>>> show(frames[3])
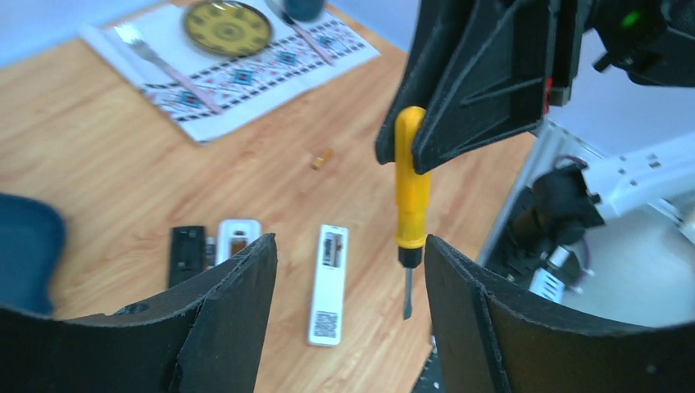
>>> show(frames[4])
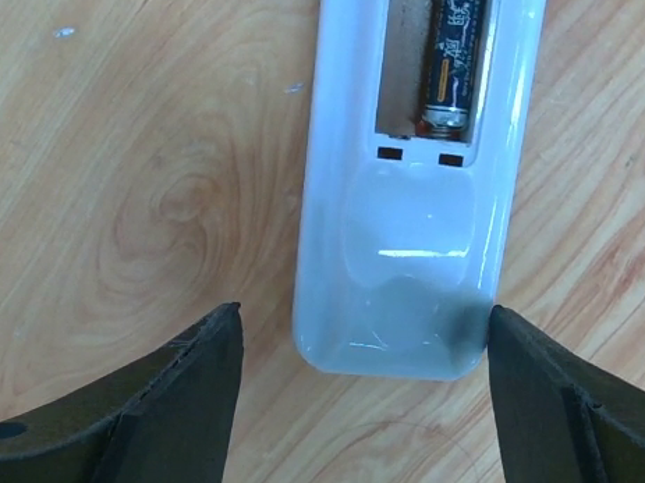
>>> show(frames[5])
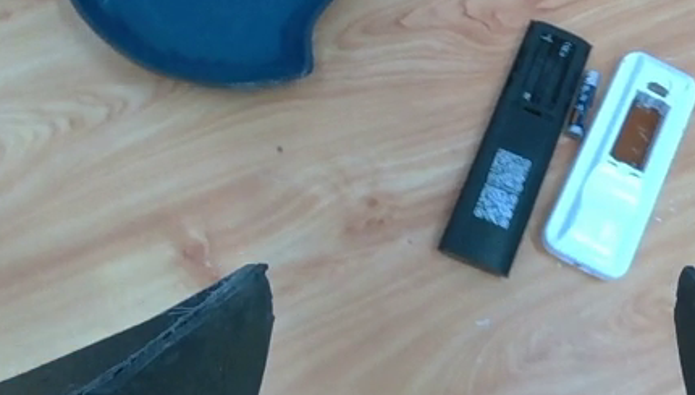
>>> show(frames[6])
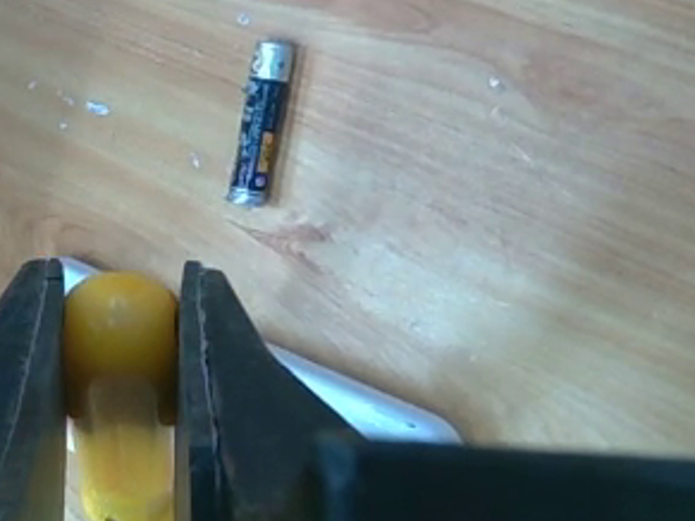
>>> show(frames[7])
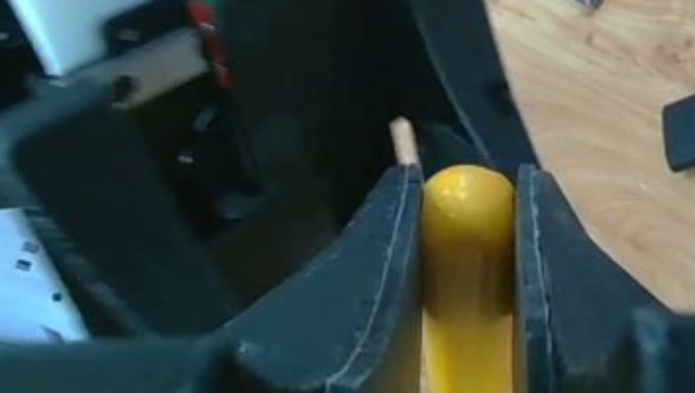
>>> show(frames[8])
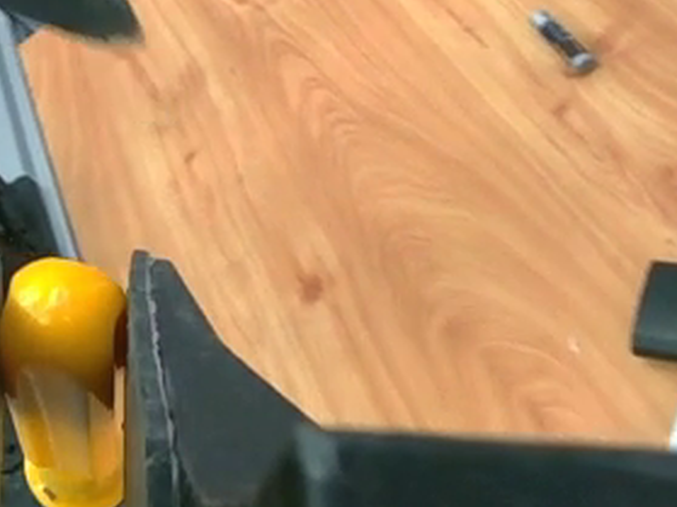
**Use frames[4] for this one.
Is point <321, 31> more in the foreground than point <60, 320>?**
yes

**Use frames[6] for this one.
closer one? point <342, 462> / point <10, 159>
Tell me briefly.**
That would be point <342, 462>.

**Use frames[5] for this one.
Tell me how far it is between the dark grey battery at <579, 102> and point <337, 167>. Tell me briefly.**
About 5.5 inches, straight-line.

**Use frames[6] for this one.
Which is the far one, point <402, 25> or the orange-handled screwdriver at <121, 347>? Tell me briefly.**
That's point <402, 25>.

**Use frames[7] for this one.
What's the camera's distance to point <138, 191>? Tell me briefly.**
6.3 inches, roughly.

